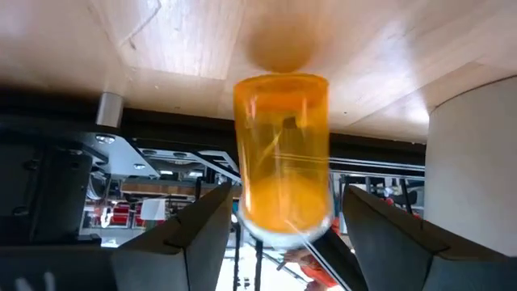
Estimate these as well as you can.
Moving the white pot at (477,178) toward the orange bottle at (281,153): is that a move to the left or to the right in this view?
a: left b: right
a
If the goal is to widen the gap to the orange bottle at (281,153), should the gripper travel up or down in the image?
a: down b: up
a
